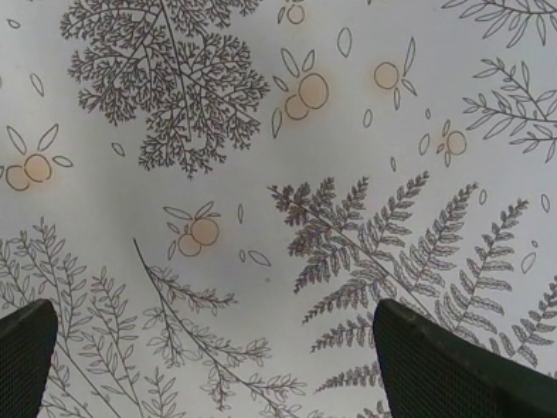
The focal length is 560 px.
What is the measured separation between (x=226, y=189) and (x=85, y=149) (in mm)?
49

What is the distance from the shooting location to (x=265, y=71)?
0.183 meters

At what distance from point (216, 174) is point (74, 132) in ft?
0.162

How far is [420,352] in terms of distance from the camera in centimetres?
11.8

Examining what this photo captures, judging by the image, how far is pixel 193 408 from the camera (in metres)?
0.213

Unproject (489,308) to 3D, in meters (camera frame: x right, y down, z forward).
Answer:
(0.078, 0.037, 0.215)

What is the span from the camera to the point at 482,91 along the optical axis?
0.633 feet

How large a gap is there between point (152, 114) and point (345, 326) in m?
0.104

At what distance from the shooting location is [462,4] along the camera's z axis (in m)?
0.185

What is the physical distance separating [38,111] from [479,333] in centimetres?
17.9

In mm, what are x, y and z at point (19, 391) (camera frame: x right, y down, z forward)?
(-57, 40, 114)

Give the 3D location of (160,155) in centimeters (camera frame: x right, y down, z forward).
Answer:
(-4.0, -1.8, 18.6)

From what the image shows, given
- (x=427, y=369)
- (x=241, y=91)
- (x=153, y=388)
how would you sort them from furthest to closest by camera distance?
(x=153, y=388) > (x=241, y=91) > (x=427, y=369)

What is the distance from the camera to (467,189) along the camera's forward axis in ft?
0.661

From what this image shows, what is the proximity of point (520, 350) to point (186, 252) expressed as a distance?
13.4 centimetres

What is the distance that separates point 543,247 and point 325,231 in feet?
0.262

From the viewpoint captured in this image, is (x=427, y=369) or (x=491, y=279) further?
(x=491, y=279)

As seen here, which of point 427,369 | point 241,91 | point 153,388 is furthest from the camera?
point 153,388

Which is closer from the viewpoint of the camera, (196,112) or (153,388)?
(196,112)

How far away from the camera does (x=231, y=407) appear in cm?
21.5

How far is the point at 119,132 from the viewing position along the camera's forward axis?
183 mm

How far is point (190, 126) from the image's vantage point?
0.185 meters

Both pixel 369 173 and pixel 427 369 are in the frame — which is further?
pixel 369 173
